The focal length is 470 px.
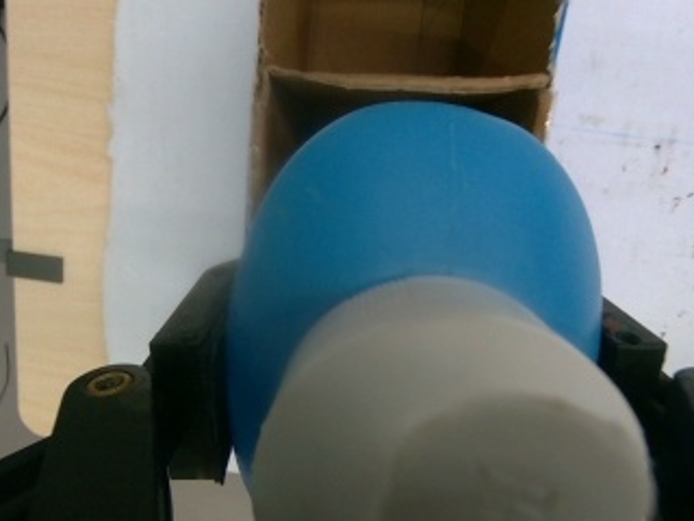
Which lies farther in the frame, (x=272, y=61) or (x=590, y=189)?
(x=590, y=189)

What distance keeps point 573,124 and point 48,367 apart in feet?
1.46

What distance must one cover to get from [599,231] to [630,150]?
5.7cm

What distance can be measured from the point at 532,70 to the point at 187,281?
0.28m

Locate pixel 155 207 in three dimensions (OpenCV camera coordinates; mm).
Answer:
(-142, -39, 344)

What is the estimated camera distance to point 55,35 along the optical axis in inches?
12.78

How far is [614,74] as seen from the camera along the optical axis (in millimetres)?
311

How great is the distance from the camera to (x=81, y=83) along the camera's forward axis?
1.086 feet

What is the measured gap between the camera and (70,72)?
1.081 ft

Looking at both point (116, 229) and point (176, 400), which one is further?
point (116, 229)

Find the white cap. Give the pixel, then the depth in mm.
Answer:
[452,424], 49 mm

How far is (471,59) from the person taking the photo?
0.872ft

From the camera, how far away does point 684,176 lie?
0.33 m

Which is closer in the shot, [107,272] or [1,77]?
[107,272]

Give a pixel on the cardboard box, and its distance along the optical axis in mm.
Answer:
(408, 55), 305 mm

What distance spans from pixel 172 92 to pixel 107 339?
0.20m

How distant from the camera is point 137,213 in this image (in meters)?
0.35

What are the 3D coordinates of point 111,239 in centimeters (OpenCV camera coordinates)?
(-18.0, -1.6, 35.5)

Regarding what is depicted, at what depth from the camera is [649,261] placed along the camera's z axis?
33.8 cm
